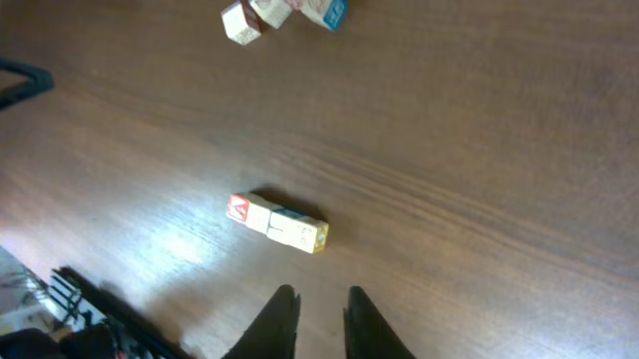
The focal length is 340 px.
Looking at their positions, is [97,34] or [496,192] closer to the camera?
[496,192]

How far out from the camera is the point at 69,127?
60.5 cm

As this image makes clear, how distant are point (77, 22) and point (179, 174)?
369 millimetres

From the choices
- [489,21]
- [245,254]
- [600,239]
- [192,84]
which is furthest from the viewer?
[192,84]

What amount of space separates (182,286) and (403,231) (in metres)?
0.336

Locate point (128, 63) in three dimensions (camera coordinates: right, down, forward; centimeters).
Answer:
(-30.4, -18.5, 52.6)

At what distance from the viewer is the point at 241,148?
1.409ft

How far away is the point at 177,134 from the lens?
1.574ft

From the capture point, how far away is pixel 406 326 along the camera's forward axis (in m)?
0.340

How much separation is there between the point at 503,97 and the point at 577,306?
18.7 centimetres

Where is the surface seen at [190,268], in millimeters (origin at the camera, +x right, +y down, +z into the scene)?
(-184, 128, 475)

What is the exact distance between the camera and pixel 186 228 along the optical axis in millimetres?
477

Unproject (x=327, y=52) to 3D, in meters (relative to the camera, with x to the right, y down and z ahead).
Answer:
(0.009, -0.141, 0.371)

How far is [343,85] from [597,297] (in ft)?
0.976

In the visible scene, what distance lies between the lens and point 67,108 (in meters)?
0.605

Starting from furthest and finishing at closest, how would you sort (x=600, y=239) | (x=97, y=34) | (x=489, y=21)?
(x=97, y=34)
(x=489, y=21)
(x=600, y=239)

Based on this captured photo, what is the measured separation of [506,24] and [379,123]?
0.142 m

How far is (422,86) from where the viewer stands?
32.7cm

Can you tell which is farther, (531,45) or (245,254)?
(245,254)

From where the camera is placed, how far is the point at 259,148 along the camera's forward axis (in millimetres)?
416

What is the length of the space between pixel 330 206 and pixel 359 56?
0.165m

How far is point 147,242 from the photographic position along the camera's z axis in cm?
51.6

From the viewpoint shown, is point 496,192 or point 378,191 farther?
point 378,191
